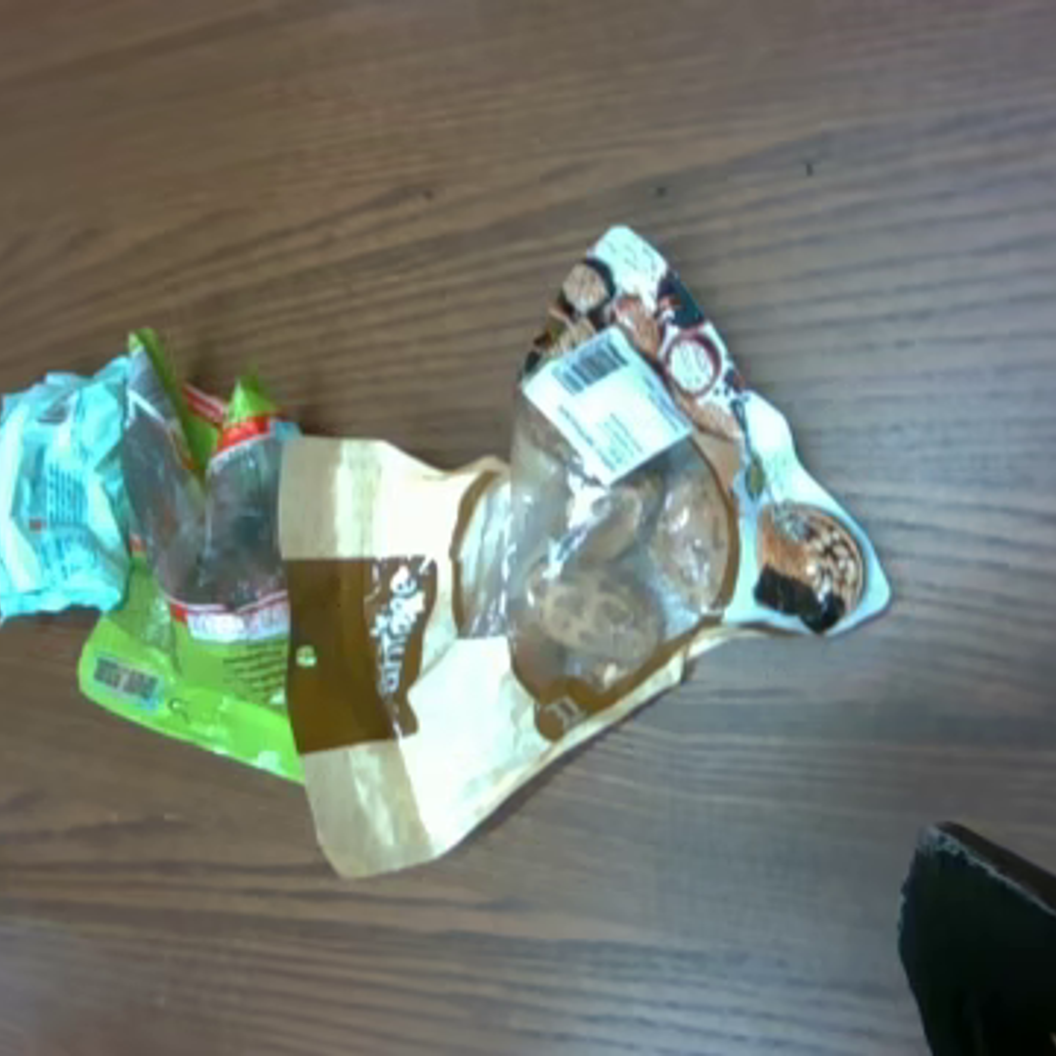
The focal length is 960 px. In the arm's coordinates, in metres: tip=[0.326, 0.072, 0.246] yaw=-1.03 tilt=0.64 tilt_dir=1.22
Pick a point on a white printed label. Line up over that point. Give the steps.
White printed label: at (599, 394)
Going straight down, the gripper lands at: (753, 661)
Gap right in the picture ~ -0.043 m
Gap up in the picture ~ 0.089 m
Picture right, in the arm's axes = (cos(yaw), sin(yaw)) = (cos(-1.03), sin(-1.03)) = (0.515, -0.857)
Picture up, in the arm's axes = (-sin(yaw), cos(yaw)) = (0.857, 0.515)
Move = gap right * picture right + gap up * picture up = -0.043 * (0.515, -0.857) + 0.089 * (0.857, 0.515) = (0.054, 0.083) m
Goal = tip + move = (0.326, 0.072) + (0.054, 0.083) = (0.380, 0.155) m
Distance to move = sqrt(0.054**2 + 0.083**2) = 0.099 m
Already lined up (within 0.02 m)? 0.099 >= 0.02, so no
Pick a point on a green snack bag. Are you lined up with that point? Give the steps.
Green snack bag: at (189, 649)
Going straight down, the gripper lands at: (753, 661)
Gap right in the picture ~ -0.214 m
Gap up in the picture ~ -0.002 m
Picture right, in the arm's axes = (cos(yaw), sin(yaw)) = (cos(-1.03), sin(-1.03)) = (0.515, -0.857)
Picture up, in the arm's axes = (-sin(yaw), cos(yaw)) = (0.857, 0.515)
Move = gap right * picture right + gap up * picture up = -0.214 * (0.515, -0.857) + (-0.002) * (0.857, 0.515) = (-0.112, 0.182) m
Goal = tip + move = (0.326, 0.072) + (-0.112, 0.182) = (0.214, 0.254) m
Distance to move = sqrt((-0.112)**2 + 0.182**2) = 0.214 m
Lined up (within 0.02 m)? 0.214 >= 0.02, so no
